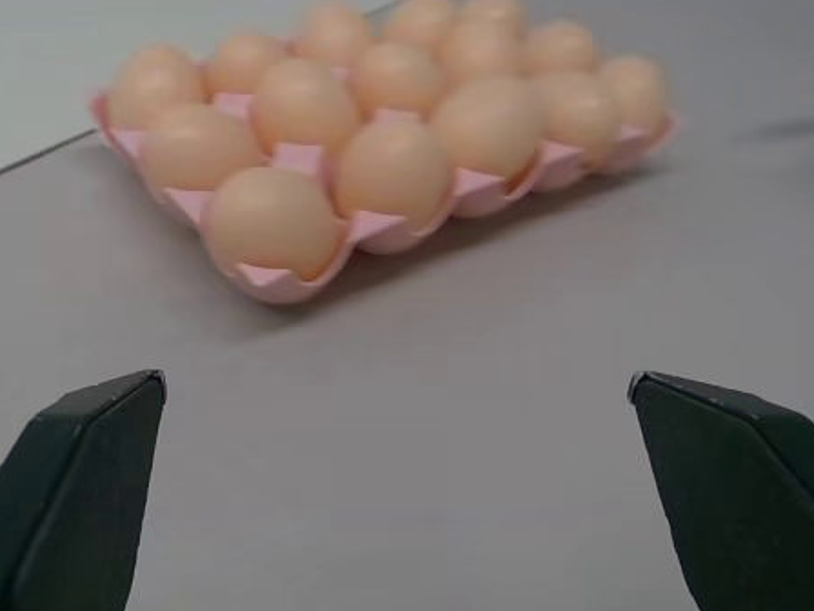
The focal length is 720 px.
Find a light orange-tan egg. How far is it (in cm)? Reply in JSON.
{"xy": [397, 75], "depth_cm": 28.2}
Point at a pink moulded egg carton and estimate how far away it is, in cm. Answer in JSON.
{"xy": [478, 193], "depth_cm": 26.6}
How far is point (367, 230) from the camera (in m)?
0.24
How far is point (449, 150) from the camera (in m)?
0.26
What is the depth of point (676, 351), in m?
0.25
